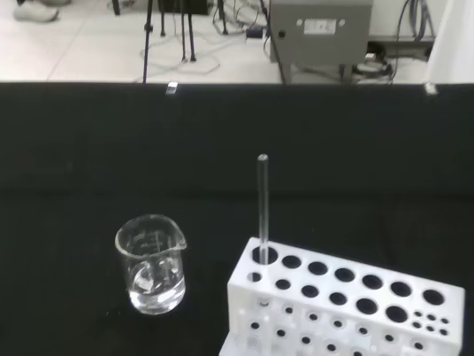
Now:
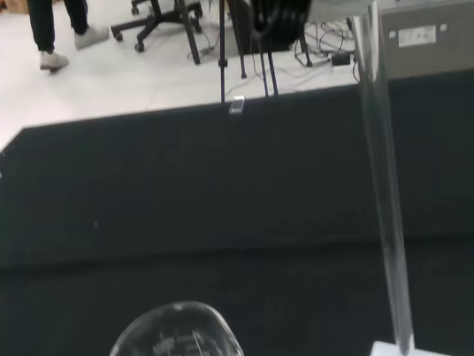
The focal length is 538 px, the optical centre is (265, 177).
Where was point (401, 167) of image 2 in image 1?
[281, 149]
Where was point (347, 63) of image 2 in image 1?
[260, 37]
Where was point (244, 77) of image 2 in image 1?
[163, 35]
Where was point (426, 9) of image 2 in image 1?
[329, 5]
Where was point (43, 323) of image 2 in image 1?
[44, 227]
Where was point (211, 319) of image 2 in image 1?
[168, 224]
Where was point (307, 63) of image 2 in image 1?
[223, 31]
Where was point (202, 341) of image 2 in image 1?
[160, 236]
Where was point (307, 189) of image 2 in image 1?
[220, 156]
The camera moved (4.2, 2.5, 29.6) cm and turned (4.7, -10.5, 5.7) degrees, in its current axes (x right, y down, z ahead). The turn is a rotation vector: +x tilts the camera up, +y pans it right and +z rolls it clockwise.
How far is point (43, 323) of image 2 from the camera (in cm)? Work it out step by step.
Same point in image 1: (44, 227)
Lens distortion: small
With the camera's turn undone = (44, 227) rotated by (-4.7, 10.5, -5.7) degrees = (158, 284)
Parallax in x = 158 - 43 = 115 px
Pixels from centre = 158 - 265 = -107 px
Depth = (focal length * move right - pixels from centre * move ahead) / parallax = (538 * 4.2 - (-107) * 29.6) / 115 = (2259.6 - (-3167.2)) / 115 = 5426.8 / 115 = 47.2 cm
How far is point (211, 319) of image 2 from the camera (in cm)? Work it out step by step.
Same point in image 1: (168, 224)
Lens distortion: small
With the camera's turn undone = (168, 224) rotated by (-4.7, 10.5, -5.7) degrees = (274, 272)
Parallax in x = 274 - 211 = 63 px
Pixels from centre = 274 - 265 = 9 px
Depth = (focal length * move right - pixels from centre * move ahead) / parallax = (538 * 4.2 - 9 * 29.6) / 63 = (2259.6 - 266.4) / 63 = 1993.2 / 63 = 31.6 cm
